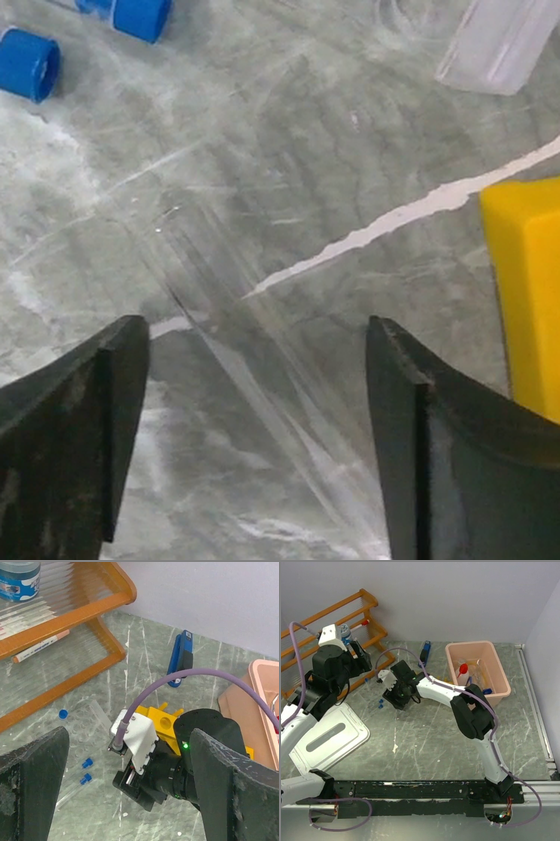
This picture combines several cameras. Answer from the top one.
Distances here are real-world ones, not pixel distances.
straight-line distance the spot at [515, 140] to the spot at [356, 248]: 0.04 m.
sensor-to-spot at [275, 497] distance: 0.17 m.
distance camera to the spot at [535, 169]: 0.15 m.
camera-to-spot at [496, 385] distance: 0.16 m.
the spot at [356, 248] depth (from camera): 0.15 m.
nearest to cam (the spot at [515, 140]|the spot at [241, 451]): The spot at [515, 140].
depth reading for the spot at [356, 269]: 0.15 m.
